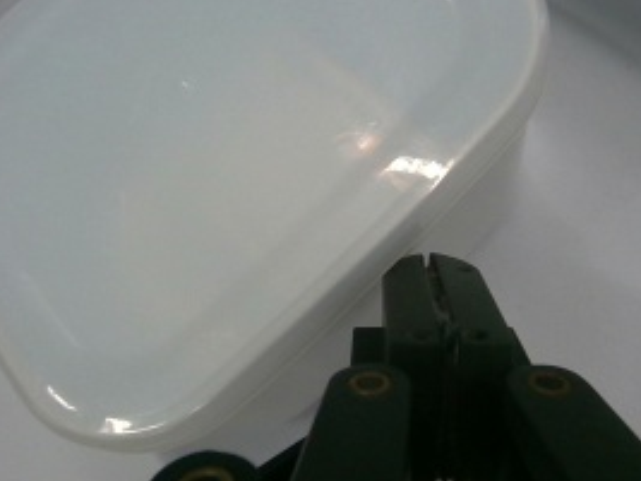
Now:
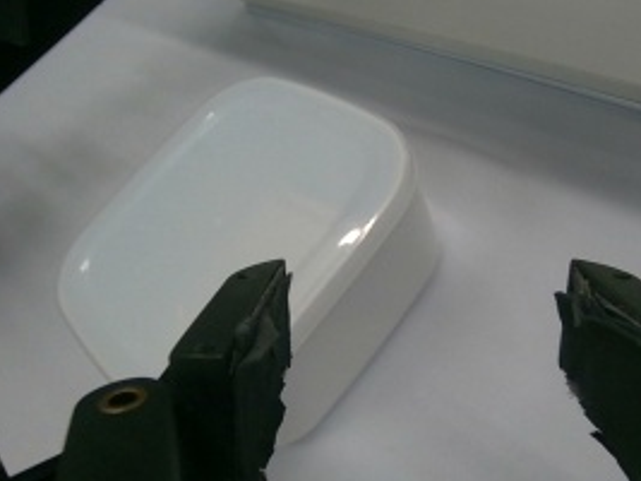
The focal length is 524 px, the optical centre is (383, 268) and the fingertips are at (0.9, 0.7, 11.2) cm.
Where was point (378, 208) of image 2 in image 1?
[474, 128]
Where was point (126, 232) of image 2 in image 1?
[24, 81]
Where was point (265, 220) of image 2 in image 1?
[263, 95]
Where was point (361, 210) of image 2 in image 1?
[442, 122]
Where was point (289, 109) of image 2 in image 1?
out of view
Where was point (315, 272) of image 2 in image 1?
[360, 220]
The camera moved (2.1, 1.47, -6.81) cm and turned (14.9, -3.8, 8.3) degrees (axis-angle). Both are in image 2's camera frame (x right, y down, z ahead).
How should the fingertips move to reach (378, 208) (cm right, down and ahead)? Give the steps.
Match in image 1: (474, 128)
Lens distortion: small
With the camera's turn undone = (474, 128) rotated by (-14.9, 3.8, -8.3) degrees = (495, 252)
Disparity in x = 495 − 378 = 117 px
Pixels from centre = 495 − 383 = 112 px
Depth = (focal length × move right − pixels from centre × move ahead) ÷ disparity = (524 × 2.1 − 112 × (-6.81)) ÷ 117 = (1100.4 − (-762.72)) ÷ 117 = 1863.12 ÷ 117 = 15.9 cm
Right of the camera = (x − centre x) × depth ÷ focal length = (378 − 383) × 15.9 ÷ 524 = -0.2 cm
Down from the camera = (y − centre y) × depth ÷ focal length = (208 − 268) × 15.9 ÷ 524 = -1.8 cm
From the fingertips = (right, down, depth) − fingertips = (-0.2, -1.8, 15.9) − (0.9, 0.7, 11.2) = (-1.1, -2.5, 4.7) cm
Between the fingers? no
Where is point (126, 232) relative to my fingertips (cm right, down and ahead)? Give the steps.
Match in image 1: (24, 81)
Lens distortion: small
With the camera's turn undone = (24, 81) rotated by (-14.9, 3.8, -8.3) degrees = (75, 275)
Disparity in x = 75 − 126 = -51 px
Pixels from centre = 75 − 383 = -308 px
Depth = (focal length × move right − pixels from centre × move ahead) ÷ disparity = (524 × 2.1 − (-308) × (-6.81)) ÷ (-51) = (1100.4 − 2097.48) ÷ (-51) = -997.08 ÷ (-51) = 19.6 cm
Right of the camera = (x − centre x) × depth ÷ focal length = (126 − 383) × 19.6 ÷ 524 = -9.6 cm
Down from the camera = (y − centre y) × depth ÷ focal length = (232 − 268) × 19.6 ÷ 524 = -1.3 cm
From the fingertips = (right, down, depth) − fingertips = (-9.6, -1.3, 19.6) − (0.9, 0.7, 11.2) = (-10.5, -2.0, 8.4) cm
Between the fingers? no
